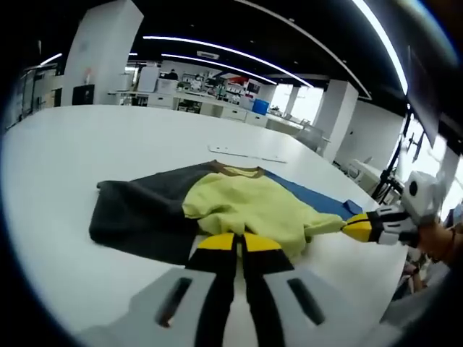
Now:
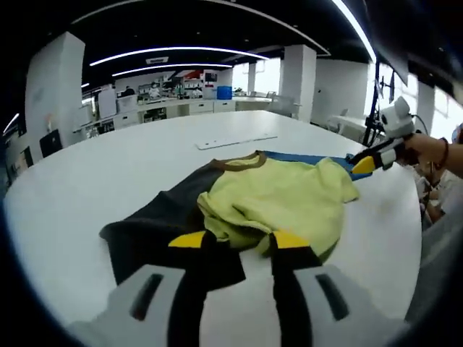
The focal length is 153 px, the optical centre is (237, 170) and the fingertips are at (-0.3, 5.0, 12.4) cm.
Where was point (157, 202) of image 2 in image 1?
[153, 178]
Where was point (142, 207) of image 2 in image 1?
[140, 178]
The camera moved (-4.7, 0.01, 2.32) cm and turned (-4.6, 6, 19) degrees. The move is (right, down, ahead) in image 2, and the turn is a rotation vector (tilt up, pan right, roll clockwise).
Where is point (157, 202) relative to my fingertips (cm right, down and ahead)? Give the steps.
Same point in image 1: (153, 178)
Lens distortion: too large to triangulate
Estimated depth ≈ 21.7 cm
Right of the camera ≈ -12.8 cm
Down from the camera ≈ 5.0 cm
From the fingertips = (right, down, depth) - fingertips = (-12.8, 5.0, 21.7) - (-0.3, 5.0, 12.4) = (-12.5, 0.0, 9.3) cm
Between the fingers? no
